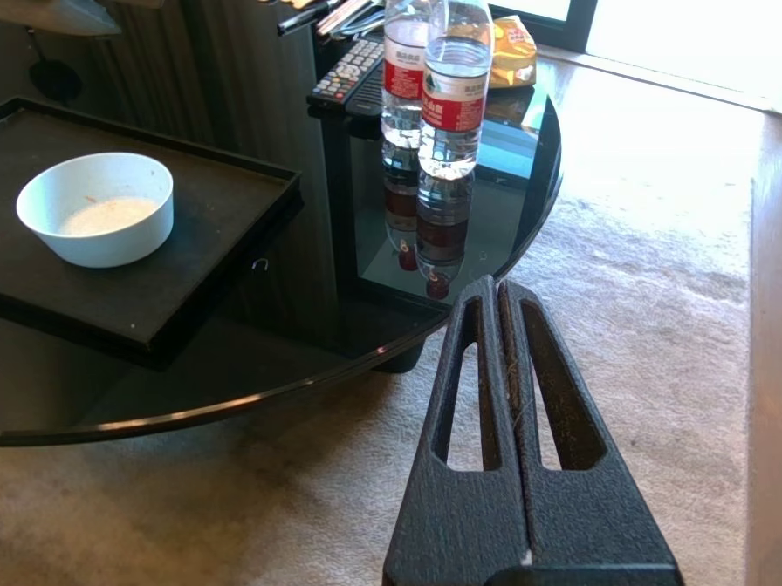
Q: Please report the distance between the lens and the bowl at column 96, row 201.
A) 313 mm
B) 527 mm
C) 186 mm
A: B
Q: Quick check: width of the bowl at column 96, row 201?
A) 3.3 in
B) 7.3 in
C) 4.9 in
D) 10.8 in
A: C
